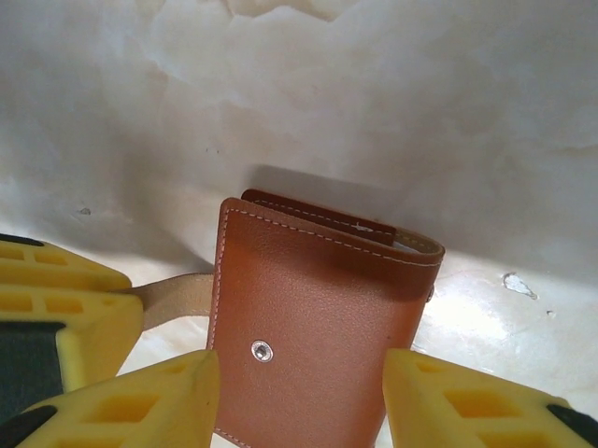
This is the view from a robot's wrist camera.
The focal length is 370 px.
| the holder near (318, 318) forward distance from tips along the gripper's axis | 2.8 cm |
